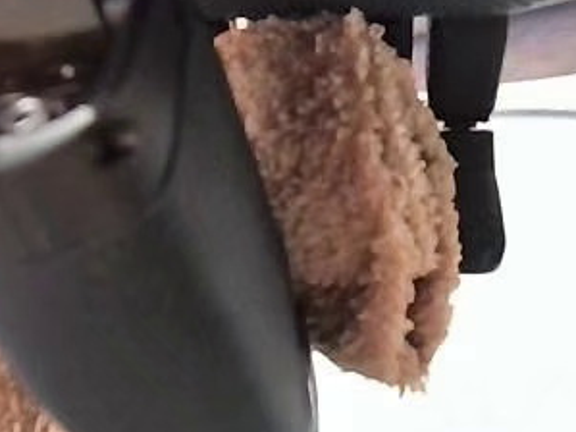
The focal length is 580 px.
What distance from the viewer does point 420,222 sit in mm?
104

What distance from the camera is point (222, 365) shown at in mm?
76

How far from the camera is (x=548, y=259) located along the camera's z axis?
0.647 metres

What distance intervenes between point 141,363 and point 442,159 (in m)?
0.067

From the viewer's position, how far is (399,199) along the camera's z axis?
9.8 centimetres

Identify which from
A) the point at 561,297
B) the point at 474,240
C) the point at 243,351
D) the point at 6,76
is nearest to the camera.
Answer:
the point at 6,76

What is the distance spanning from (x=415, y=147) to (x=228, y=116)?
47 mm

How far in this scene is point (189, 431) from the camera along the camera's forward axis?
0.273ft

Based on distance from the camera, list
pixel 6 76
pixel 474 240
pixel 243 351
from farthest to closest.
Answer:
pixel 474 240, pixel 243 351, pixel 6 76

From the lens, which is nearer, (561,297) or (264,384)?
(264,384)

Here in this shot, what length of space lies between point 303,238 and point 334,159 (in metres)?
0.014

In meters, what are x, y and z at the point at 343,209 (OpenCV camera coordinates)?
(0.009, -0.001, 0.095)

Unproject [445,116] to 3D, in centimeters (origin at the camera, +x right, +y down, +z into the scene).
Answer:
(4.0, -2.5, 14.4)

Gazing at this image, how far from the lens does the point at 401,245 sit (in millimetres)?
98

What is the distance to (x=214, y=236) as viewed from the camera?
0.066 m

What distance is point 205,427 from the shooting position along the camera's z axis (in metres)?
0.083

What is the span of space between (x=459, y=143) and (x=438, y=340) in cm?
5.2

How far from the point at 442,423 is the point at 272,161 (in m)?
0.549

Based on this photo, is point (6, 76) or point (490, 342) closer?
point (6, 76)

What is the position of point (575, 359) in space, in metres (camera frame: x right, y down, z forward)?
(0.269, 0.133, 0.540)

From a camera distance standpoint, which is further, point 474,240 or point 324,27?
point 474,240

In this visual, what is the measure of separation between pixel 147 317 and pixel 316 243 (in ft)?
0.125

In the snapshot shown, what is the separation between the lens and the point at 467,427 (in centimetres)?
55.9
